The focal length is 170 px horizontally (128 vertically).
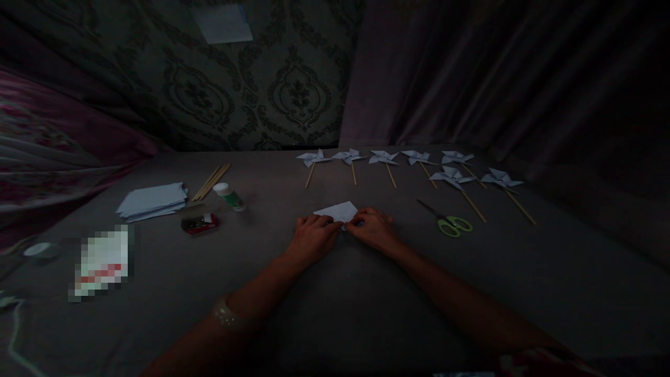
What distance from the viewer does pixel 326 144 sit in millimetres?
780

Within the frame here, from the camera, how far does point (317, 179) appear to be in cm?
49.0

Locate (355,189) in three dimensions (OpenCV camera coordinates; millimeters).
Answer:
(72, -13, 463)

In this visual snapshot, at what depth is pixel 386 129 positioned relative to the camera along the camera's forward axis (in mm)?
636

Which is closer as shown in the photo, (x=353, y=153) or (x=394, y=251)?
(x=394, y=251)

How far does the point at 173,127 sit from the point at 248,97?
36.8 centimetres

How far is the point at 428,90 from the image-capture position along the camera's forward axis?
20.25 inches

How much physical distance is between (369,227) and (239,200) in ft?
0.982

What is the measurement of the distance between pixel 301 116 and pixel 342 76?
0.217 m

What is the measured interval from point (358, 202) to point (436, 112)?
1.767ft

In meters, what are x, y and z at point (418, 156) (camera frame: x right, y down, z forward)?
(0.311, -0.166, 0.584)

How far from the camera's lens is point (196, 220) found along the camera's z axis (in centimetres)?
37.4

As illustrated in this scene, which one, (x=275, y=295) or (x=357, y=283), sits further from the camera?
(x=357, y=283)

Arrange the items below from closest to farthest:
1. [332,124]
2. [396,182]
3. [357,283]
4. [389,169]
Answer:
[357,283] → [396,182] → [389,169] → [332,124]

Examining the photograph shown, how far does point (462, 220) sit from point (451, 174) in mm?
215

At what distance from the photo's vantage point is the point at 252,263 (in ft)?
0.918

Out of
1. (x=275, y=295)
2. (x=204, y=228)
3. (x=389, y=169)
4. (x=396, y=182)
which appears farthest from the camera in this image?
(x=389, y=169)

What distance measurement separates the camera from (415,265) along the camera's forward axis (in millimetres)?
262

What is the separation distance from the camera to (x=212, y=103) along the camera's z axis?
1.999 ft

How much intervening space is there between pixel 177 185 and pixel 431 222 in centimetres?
67.2

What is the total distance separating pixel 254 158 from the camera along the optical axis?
60.1cm

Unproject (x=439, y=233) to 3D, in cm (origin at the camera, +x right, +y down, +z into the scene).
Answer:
(22.7, 11.2, 34.6)

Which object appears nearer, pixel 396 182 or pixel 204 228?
pixel 204 228
